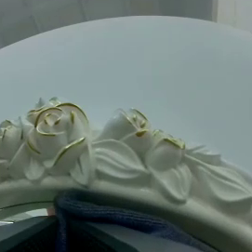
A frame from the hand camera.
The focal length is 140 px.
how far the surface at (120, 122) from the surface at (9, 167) 3.7 inches
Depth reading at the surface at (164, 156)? 3.6 inches
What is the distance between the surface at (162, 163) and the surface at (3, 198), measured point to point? 5.3 inches
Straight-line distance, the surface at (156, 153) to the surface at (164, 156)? 0.2 inches
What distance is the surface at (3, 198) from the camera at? 3.1 inches
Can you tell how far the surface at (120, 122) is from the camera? 3.8 inches
